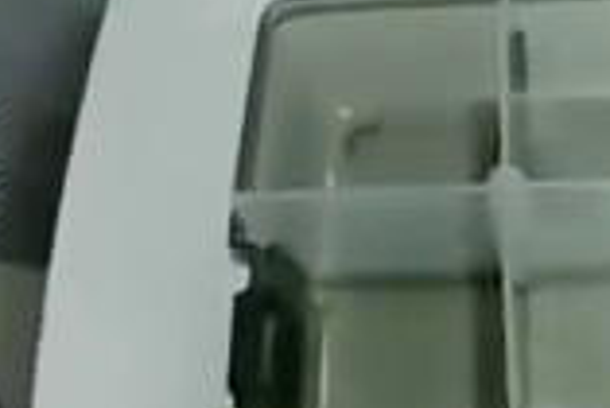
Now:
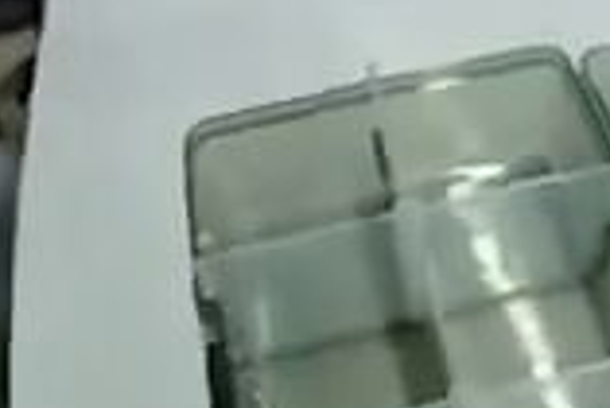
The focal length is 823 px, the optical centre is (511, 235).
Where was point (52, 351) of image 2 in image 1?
[104, 218]
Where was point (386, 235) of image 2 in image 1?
[479, 205]
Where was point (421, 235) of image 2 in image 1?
[523, 210]
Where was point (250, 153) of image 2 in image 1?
[344, 38]
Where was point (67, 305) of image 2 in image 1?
[129, 166]
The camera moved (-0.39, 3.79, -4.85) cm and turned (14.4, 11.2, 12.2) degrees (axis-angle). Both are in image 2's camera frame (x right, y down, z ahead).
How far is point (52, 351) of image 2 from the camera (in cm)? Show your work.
In image 1: (104, 218)
Lens distortion: too large to triangulate
Depth by eye ≈ 23.1 cm
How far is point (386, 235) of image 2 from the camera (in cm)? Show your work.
In image 1: (479, 205)
Lens distortion: small
Without the rotation = (479, 205) rotated by (-14.4, -11.2, -12.2) degrees = (329, 442)
Parallax in y = 442 - 235 = 207 px
Pixels from centre = 442 - 235 = 207 px
Depth = (focal length × move down - pixels from centre × move ahead) / parallax = (823 × 3.79 - 207 × (-4.85)) / 207 = (3119.17 - (-1003.95)) / 207 = 4123.12 / 207 = 19.9 cm
